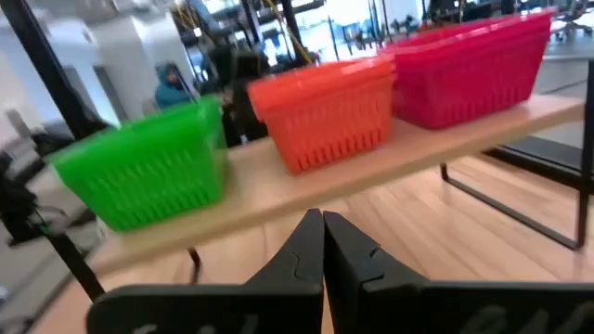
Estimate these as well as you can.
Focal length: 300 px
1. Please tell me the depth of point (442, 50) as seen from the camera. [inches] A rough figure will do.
9 inches
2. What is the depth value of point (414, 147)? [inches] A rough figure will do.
10 inches
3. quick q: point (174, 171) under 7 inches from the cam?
nope
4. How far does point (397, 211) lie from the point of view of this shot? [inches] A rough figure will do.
17 inches
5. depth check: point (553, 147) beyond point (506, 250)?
yep
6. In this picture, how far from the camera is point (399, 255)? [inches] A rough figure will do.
14 inches
